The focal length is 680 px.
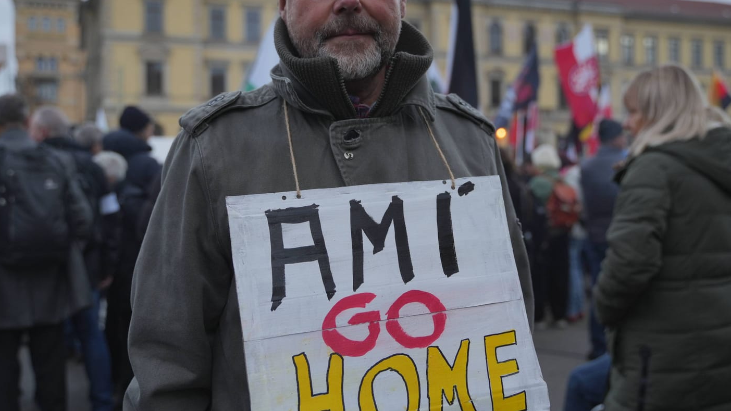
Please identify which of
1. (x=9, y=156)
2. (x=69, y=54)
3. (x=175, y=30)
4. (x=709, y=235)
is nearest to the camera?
(x=709, y=235)

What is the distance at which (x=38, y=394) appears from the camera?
154 inches

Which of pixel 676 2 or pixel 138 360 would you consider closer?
pixel 138 360

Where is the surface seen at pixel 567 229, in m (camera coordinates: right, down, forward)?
(2.24, 0.26, 7.58)

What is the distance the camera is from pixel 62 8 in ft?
213

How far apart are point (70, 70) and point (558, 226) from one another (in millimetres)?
67319

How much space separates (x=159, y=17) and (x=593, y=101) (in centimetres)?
3396

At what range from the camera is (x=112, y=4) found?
1515 inches

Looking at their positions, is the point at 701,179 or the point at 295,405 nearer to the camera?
the point at 295,405

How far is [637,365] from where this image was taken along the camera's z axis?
263 centimetres

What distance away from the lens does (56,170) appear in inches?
150

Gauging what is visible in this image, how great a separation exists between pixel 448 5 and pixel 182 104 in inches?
699

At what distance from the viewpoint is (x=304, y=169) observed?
146 centimetres

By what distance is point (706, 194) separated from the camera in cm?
258

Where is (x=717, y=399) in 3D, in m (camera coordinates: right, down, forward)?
(1.32, 0.73, 2.60)

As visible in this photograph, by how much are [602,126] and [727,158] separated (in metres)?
3.53

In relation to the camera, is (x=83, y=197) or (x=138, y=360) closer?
(x=138, y=360)

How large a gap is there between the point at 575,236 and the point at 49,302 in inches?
234

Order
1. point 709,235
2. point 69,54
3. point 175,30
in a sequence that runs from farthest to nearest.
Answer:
point 69,54, point 175,30, point 709,235

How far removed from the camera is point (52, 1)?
64.5 meters

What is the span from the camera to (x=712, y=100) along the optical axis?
46.4ft

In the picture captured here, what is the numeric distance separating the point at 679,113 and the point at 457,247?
5.67 feet

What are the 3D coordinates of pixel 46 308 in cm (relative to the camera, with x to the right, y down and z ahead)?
(-178, 57, 380)
